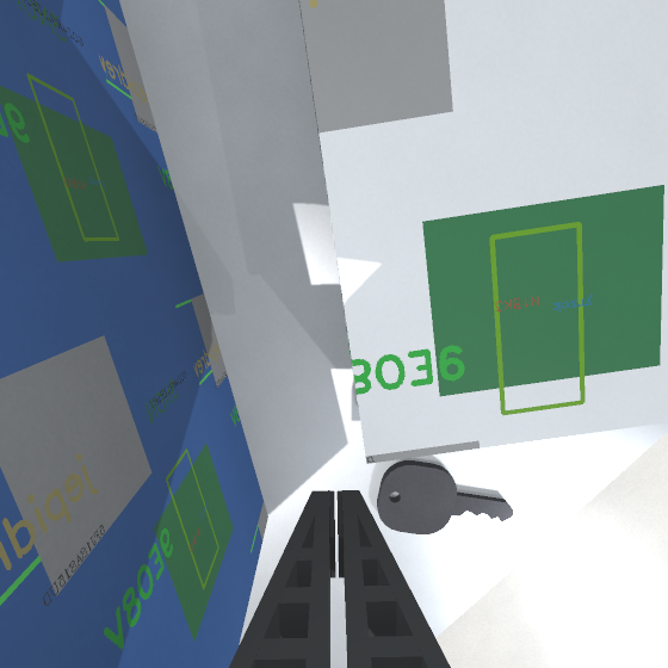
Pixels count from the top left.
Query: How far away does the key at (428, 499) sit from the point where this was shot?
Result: 14.0 cm
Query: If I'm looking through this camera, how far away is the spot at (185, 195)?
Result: 12.2 cm
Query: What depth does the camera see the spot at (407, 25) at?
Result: 8.1 cm
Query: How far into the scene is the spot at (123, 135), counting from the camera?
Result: 9.5 cm
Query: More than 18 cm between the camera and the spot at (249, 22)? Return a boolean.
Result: false
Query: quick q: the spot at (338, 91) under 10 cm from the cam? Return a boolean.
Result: true
